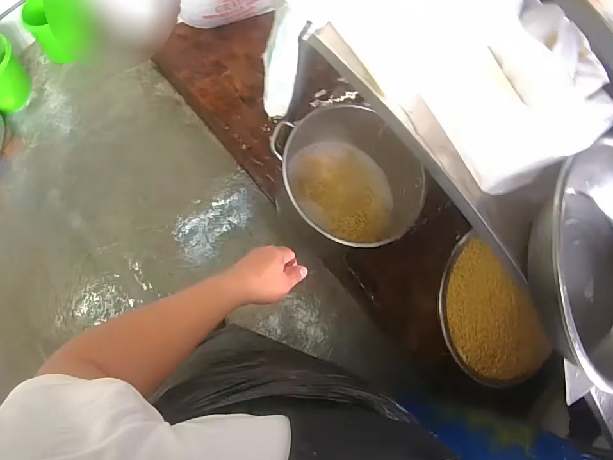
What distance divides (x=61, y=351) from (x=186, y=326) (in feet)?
0.468

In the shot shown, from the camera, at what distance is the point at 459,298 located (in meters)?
1.200

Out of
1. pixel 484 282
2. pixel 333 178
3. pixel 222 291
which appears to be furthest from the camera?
pixel 333 178

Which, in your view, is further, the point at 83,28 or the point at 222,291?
the point at 83,28

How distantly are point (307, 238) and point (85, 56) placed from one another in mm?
1267

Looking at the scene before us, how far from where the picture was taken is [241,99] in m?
1.436

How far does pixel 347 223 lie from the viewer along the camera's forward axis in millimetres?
1318

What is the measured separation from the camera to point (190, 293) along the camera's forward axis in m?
0.446

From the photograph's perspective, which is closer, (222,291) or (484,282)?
(222,291)

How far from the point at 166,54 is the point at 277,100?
79.9cm

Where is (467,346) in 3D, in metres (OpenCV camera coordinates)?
(0.533, 0.378, 1.177)

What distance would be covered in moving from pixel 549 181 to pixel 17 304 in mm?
1780

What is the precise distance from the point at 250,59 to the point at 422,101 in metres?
1.028

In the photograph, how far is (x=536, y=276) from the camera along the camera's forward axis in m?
0.662

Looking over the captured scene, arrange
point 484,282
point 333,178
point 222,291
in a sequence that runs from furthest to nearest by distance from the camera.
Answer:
point 333,178 > point 484,282 > point 222,291

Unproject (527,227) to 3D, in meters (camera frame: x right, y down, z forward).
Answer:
(0.468, -0.003, 0.737)

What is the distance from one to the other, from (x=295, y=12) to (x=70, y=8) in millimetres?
1270

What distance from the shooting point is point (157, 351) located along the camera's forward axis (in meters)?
0.373

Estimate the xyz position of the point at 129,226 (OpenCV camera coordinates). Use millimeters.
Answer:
(-673, -11, 1404)

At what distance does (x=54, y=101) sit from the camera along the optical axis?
1.399 metres

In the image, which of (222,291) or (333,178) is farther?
(333,178)

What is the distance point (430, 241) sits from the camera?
1264 mm

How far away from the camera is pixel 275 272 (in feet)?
1.782
